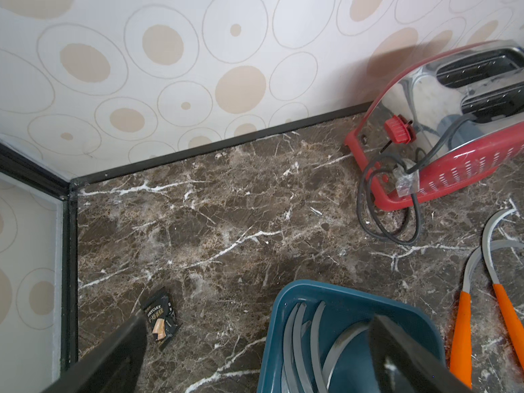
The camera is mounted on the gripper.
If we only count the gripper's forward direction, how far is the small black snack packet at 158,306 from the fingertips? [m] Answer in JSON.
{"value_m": 0.20}
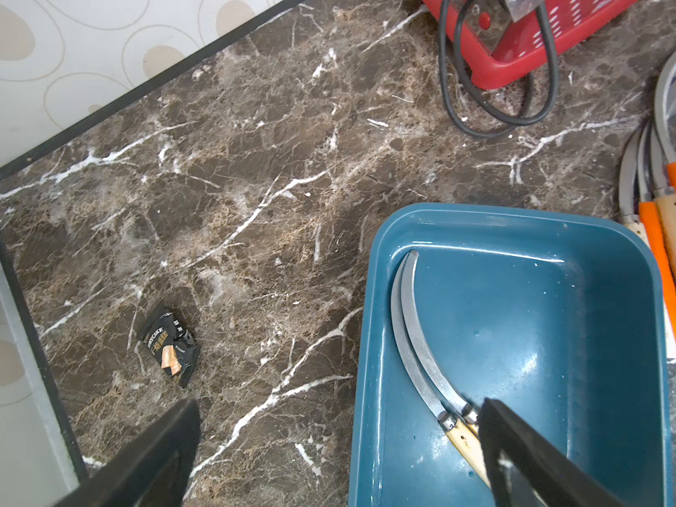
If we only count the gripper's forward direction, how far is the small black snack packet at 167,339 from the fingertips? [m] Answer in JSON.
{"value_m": 0.17}
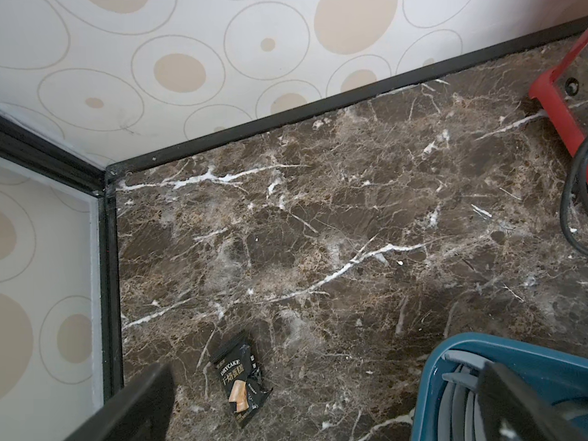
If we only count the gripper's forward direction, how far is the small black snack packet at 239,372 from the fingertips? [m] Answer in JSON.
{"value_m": 0.16}
